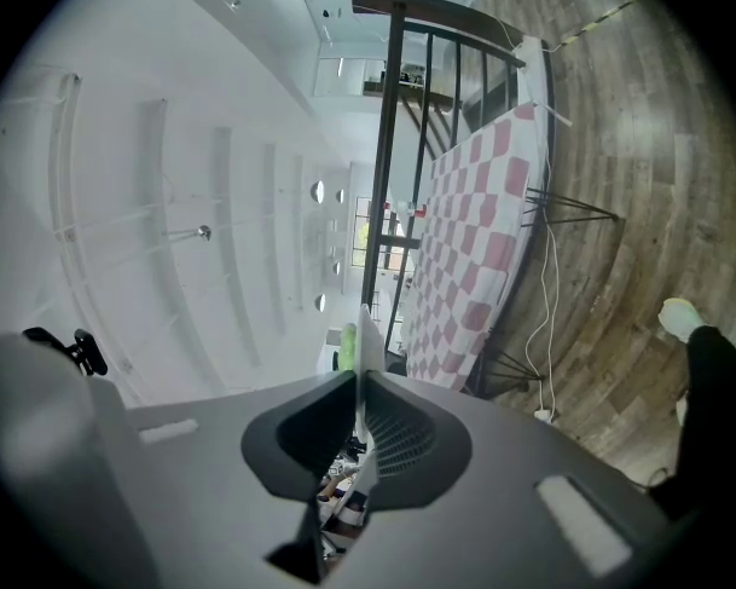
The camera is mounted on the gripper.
Question: Point (424, 234) or point (490, 209): which one is farther away from the camera?
A. point (424, 234)
B. point (490, 209)
Answer: A

Question: how far point (477, 374) from point (486, 304)
A. 110 centimeters
B. 211 centimeters
Answer: A

Question: From this vantage point, how far off is point (486, 304)?
A. 85 centimeters
B. 167 centimeters
C. 22 centimeters
D. 44 centimeters
Answer: D

Question: What depth does the camera see point (404, 335) at?
A. 113 centimeters
B. 59 centimeters
C. 214 centimeters
Answer: A

Question: Point (477, 374) or point (527, 219): which one is farther away from the camera?
A. point (527, 219)
B. point (477, 374)
Answer: B

Question: Could you estimate how far point (522, 385) is from the camera?
A. 168 centimeters
B. 88 centimeters
C. 46 centimeters
Answer: B

Question: What's the straight distance from point (527, 219) over to point (404, 335)?
A. 108 centimeters
B. 68 centimeters
Answer: A

